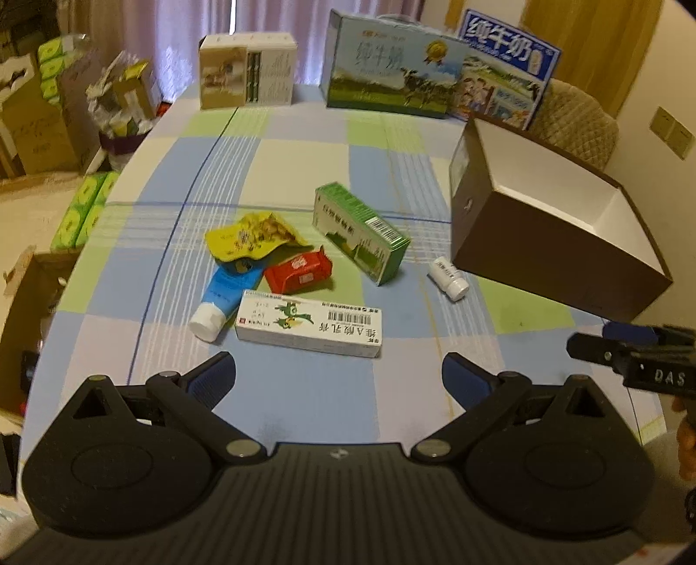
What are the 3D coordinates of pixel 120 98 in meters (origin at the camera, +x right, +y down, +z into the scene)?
(-0.730, -0.596, 0.775)

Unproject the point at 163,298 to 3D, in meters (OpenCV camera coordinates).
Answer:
(-0.175, 0.022, 0.290)

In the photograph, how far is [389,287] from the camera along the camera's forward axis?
0.34 meters

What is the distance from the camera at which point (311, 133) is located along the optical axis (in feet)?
1.70

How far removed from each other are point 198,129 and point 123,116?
2.065 ft

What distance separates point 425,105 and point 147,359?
68.2 cm

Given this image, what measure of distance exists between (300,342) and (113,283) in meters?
0.21

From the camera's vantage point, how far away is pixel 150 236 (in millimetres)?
335

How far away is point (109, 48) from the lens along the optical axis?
981mm

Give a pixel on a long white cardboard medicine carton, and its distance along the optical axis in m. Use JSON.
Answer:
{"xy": [309, 325], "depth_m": 0.270}

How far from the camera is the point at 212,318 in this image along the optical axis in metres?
0.26

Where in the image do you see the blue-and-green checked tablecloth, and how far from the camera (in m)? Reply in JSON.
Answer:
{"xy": [304, 143], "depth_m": 0.495}

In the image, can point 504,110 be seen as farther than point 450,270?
Yes

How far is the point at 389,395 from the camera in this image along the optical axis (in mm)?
269

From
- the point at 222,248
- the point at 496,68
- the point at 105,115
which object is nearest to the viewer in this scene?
the point at 222,248

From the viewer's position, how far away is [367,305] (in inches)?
12.80

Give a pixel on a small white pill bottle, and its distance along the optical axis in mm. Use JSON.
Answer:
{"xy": [448, 278], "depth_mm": 335}

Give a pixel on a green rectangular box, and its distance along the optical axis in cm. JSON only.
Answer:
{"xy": [360, 232], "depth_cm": 32.2}

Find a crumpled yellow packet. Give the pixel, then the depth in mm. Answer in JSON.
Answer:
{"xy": [252, 237], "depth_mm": 331}

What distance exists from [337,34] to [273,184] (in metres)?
0.33

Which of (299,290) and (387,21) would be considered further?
(387,21)

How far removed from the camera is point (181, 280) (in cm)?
30.6

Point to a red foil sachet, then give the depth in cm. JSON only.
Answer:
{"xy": [299, 273], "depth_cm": 30.4}
